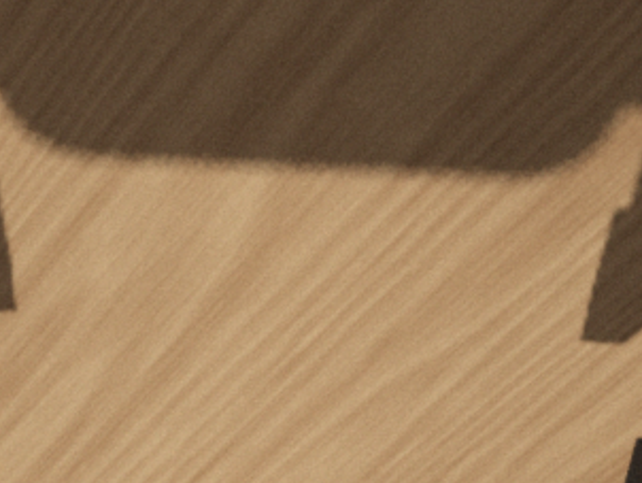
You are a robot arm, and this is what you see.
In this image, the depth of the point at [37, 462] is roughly 13 cm.
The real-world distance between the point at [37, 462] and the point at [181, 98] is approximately 6 cm.
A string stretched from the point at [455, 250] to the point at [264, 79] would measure 3 cm.
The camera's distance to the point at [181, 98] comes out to 11 cm.
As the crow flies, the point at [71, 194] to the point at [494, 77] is 6 cm.
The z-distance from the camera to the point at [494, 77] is 11 cm.
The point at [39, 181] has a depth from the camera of 11 cm.
